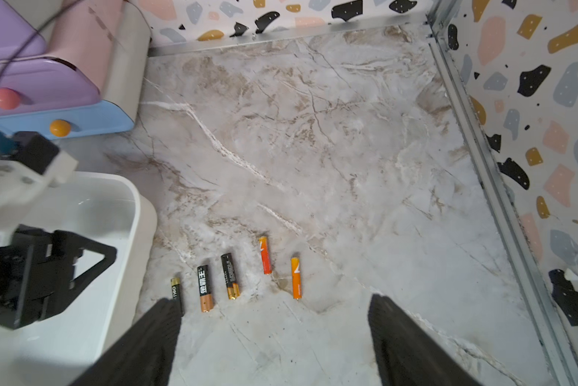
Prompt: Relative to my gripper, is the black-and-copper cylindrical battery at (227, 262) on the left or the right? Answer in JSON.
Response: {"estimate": "left"}

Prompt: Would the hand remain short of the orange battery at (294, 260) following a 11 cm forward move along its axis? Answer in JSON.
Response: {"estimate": true}

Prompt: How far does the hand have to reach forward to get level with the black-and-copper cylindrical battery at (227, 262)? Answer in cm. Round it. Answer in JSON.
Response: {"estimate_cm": 17}

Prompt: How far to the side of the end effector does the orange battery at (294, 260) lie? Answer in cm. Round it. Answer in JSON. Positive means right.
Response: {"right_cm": 2}

